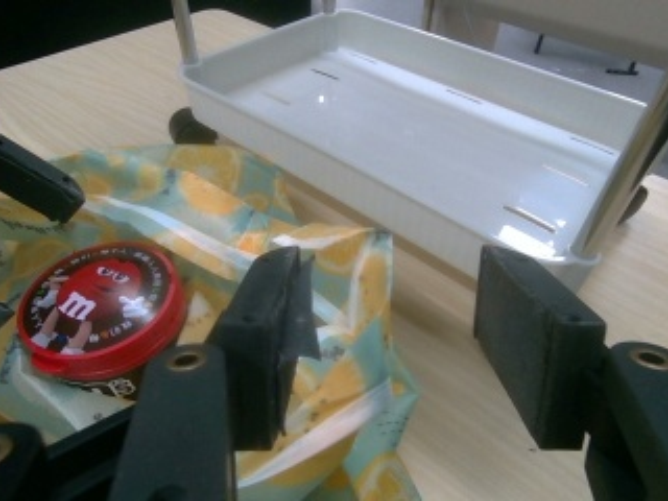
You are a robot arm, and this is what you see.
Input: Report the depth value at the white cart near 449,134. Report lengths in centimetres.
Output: 35.7 cm.
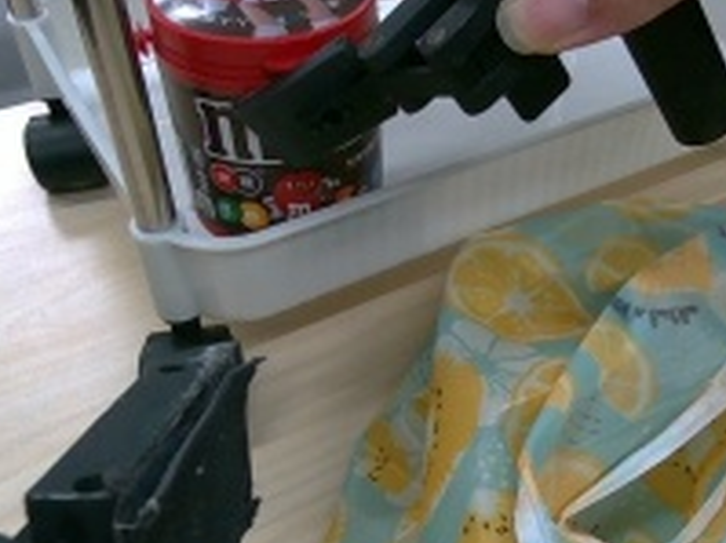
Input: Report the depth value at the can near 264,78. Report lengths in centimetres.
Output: 21.7 cm.
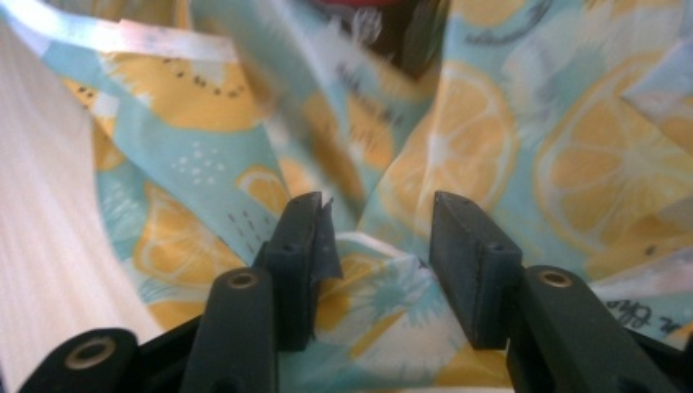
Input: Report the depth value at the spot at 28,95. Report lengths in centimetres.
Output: 17.1 cm.
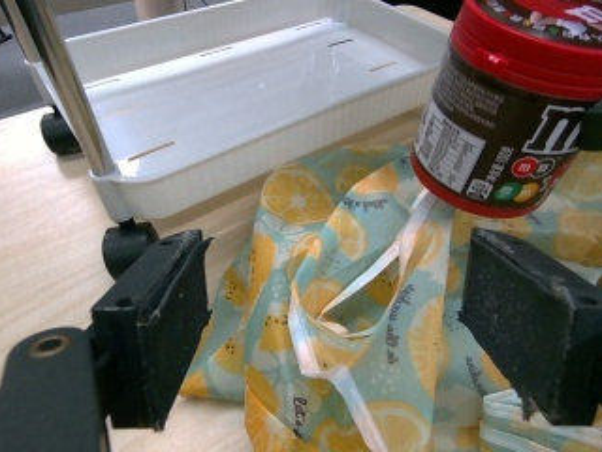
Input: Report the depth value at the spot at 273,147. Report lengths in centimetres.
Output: 27.2 cm.
